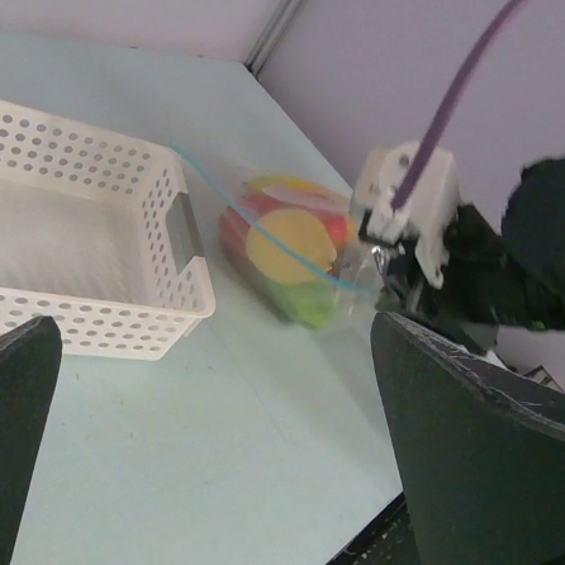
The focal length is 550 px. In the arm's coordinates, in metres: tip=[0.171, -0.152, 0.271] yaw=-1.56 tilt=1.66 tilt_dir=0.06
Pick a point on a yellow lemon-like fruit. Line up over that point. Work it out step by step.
Yellow lemon-like fruit: pixel (292, 223)
Spot straight below the gripper: below the picture
Offset right in the picture ≈ 0.171 m
Offset up in the picture ≈ 0.317 m
Picture right, in the arm's axes = (cos(yaw), sin(yaw)) = (cos(-1.56), sin(-1.56)) = (0.011, -1.000)
Picture up, in the arm's axes = (-sin(yaw), cos(yaw)) = (1.000, 0.011)
Move = offset right × picture right + offset up × picture up = 0.171 × (0.011, -1.000) + 0.317 × (1.000, 0.011) = (0.319, -0.168) m
Goal = tip + move = (0.171, -0.152) + (0.319, -0.168) = (0.490, -0.320) m
Distance to move = √(0.319² + (-0.168)²) = 0.361 m
Already lined up (within 0.02 m)? 0.361 ≥ 0.02, so no
